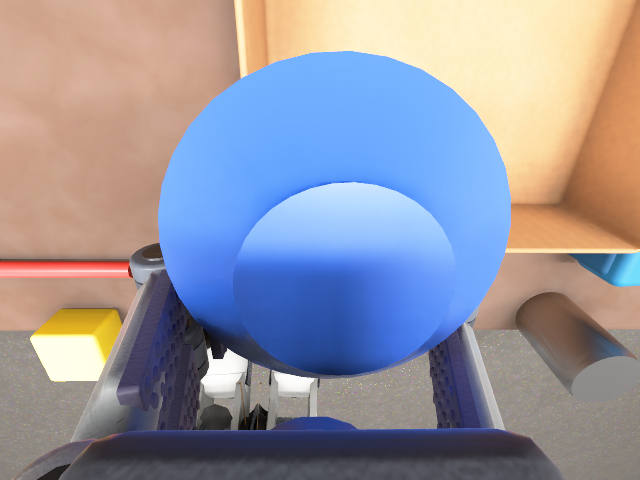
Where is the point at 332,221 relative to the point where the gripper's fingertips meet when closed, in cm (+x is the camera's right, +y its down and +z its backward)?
(0.5, -1.1, 8.6)

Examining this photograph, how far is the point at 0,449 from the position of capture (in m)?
1.733

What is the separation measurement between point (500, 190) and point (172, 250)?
0.063 metres

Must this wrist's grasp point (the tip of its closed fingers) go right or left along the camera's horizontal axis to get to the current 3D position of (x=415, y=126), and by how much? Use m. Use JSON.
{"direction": "right", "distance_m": 0.018}

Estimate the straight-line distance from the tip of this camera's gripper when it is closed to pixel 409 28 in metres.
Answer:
0.196

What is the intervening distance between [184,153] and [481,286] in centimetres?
6.3

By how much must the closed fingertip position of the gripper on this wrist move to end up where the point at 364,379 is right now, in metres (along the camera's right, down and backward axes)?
(0.214, 0.652, -1.418)

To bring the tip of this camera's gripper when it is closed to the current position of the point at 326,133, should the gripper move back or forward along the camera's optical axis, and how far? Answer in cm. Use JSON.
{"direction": "back", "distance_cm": 8.2}

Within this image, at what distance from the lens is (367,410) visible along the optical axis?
1654 mm

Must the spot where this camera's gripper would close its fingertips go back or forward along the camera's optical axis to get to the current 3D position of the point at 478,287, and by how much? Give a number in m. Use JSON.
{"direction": "back", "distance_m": 0.065}

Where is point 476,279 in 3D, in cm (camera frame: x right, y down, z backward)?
(3.1, 0.8, -6.5)

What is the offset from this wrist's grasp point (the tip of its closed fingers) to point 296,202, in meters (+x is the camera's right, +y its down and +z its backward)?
(0.000, -0.014, 0.087)

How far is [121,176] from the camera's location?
27.7cm

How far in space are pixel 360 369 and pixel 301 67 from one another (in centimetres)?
5.2

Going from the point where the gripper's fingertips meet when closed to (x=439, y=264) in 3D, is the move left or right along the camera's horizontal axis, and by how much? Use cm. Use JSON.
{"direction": "right", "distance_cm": 2.1}

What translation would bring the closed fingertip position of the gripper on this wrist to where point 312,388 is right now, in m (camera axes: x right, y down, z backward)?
(-0.012, 0.294, -0.534)

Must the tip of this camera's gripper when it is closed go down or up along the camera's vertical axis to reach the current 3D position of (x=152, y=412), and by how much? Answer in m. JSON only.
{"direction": "down", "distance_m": 0.021}

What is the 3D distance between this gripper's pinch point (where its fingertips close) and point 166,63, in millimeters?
206

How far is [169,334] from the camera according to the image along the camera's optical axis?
7.2cm

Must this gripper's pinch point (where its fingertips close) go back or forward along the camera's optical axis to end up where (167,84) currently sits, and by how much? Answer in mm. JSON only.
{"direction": "forward", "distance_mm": 114}
